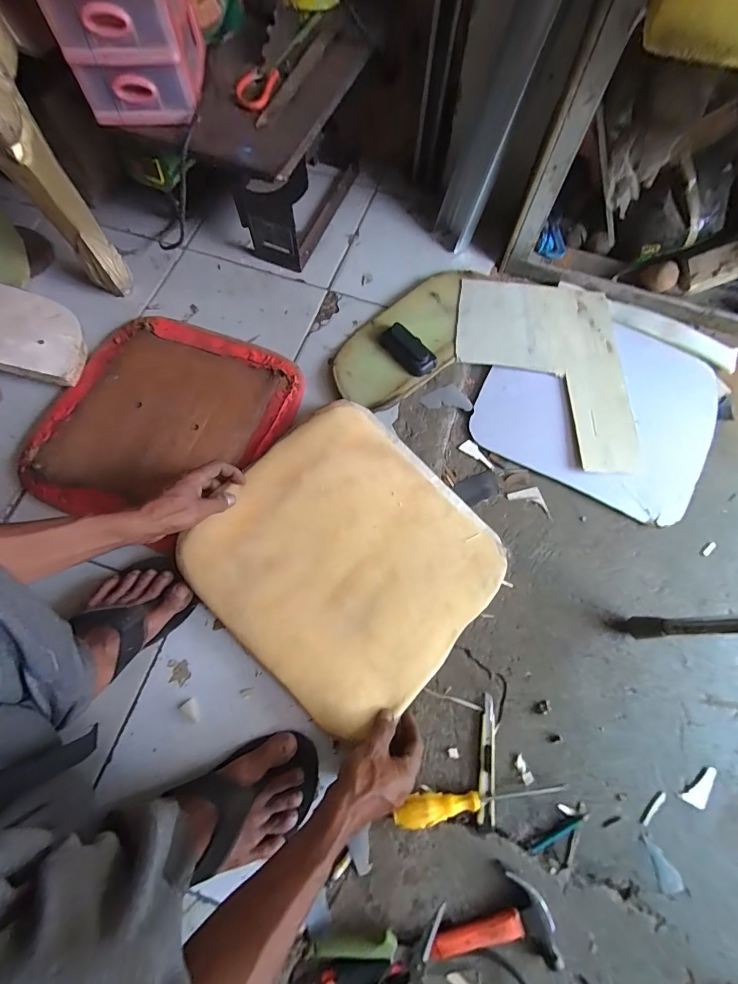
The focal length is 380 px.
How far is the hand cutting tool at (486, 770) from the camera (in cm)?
50.6
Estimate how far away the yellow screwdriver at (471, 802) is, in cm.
48.2
